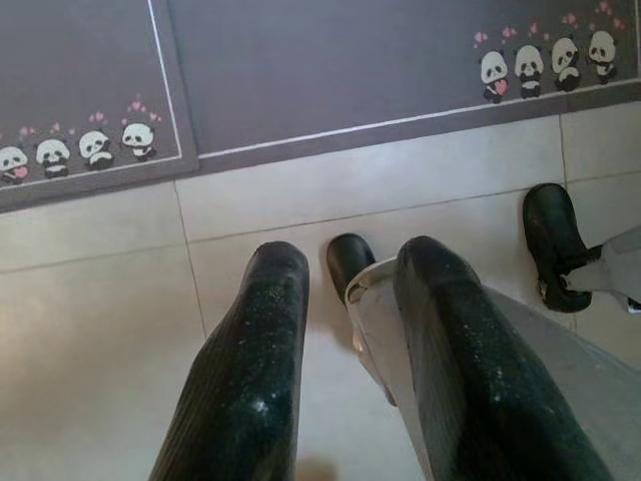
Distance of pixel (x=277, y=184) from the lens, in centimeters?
Roughly 59.8 centimeters from the viewpoint.

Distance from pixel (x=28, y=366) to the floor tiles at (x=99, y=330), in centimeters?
13.1 centimeters or so.

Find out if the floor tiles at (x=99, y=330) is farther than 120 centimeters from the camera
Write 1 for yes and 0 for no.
0

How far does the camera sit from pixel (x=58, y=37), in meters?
The camera is 0.554 meters from pixel (x=58, y=37).

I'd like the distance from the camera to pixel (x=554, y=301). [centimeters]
Looks like 59.3 centimeters.

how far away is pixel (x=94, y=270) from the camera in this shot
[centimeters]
Approximately 61.2 centimeters.

